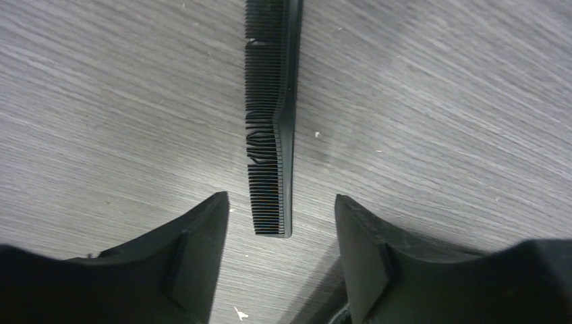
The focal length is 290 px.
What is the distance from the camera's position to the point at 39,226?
0.184 metres

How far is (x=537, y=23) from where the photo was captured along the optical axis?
4.93 inches

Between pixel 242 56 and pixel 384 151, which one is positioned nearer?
pixel 242 56

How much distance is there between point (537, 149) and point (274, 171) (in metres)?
0.150

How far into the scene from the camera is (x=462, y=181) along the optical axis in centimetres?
17.6

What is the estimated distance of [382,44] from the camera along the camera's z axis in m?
0.128

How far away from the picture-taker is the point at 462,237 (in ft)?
0.673

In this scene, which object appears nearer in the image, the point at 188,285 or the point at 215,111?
the point at 188,285

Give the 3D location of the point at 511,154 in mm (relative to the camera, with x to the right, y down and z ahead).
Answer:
(129, -5, 164)

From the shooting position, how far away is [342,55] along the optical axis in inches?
5.12

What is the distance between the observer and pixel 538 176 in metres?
0.175

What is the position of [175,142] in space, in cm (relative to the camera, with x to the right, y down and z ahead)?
(-5.8, -1.1, 15.3)

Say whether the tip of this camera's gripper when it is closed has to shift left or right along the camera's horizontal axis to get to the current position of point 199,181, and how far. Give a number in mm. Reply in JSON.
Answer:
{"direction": "left", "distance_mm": 46}

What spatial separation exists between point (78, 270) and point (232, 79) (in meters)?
0.106

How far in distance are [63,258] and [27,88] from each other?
134 millimetres

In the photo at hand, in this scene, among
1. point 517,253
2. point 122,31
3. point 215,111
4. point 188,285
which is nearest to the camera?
point 517,253

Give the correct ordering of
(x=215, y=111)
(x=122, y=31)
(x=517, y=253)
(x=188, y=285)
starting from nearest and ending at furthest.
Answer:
(x=517, y=253)
(x=188, y=285)
(x=122, y=31)
(x=215, y=111)

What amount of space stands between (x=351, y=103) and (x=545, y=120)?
0.347 ft

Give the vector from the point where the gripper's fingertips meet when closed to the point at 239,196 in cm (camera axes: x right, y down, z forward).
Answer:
(-2.5, 0.2, 2.7)

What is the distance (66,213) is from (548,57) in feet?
0.899

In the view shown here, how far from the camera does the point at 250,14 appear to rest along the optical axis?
119mm

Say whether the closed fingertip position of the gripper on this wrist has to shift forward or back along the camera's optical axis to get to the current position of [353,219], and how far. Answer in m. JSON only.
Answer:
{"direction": "back", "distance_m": 0.044}

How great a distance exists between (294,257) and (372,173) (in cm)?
8.7

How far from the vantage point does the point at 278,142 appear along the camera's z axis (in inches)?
5.99

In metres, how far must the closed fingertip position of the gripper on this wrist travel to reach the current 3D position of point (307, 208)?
0.039

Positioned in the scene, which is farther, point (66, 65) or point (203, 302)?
point (66, 65)

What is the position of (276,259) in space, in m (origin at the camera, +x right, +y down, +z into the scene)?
(-0.007, 0.071, 0.212)
